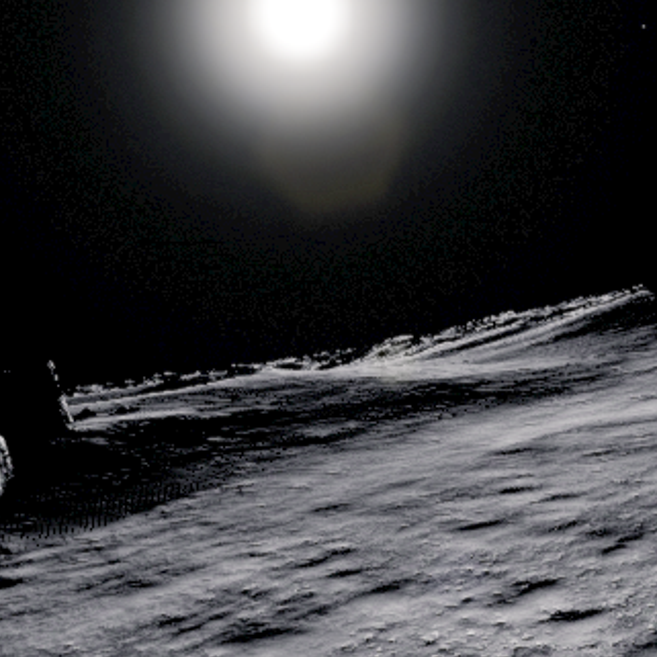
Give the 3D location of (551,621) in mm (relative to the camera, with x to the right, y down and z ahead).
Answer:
(2299, 3038, 6113)

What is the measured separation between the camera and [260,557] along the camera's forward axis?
11265mm

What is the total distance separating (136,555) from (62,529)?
15.4 feet

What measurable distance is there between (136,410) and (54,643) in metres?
22.2

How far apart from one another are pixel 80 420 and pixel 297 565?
2159 cm

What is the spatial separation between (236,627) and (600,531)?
5219 millimetres

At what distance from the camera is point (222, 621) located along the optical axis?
343 inches

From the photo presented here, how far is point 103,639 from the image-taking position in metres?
9.15

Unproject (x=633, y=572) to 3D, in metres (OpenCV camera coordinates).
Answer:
(3.54, 2.83, 6.83)

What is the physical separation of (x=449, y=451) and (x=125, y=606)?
9.01 metres

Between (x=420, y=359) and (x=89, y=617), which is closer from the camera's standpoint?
(x=89, y=617)

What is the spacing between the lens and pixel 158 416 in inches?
1109

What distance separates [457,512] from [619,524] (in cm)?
327

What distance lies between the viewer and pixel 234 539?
12959 mm

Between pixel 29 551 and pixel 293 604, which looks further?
pixel 29 551

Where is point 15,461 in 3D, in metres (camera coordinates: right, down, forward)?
(-10.31, 4.72, 23.09)

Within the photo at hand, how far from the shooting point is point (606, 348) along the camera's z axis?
1218 inches

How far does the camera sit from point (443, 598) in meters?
7.50

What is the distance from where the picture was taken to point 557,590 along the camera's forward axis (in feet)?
22.5

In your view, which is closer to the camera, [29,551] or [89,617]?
[89,617]

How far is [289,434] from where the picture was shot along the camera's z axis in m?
22.8

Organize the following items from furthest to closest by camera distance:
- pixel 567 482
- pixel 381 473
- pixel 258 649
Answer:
pixel 381 473, pixel 567 482, pixel 258 649

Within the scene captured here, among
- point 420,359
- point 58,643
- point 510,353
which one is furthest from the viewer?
point 420,359
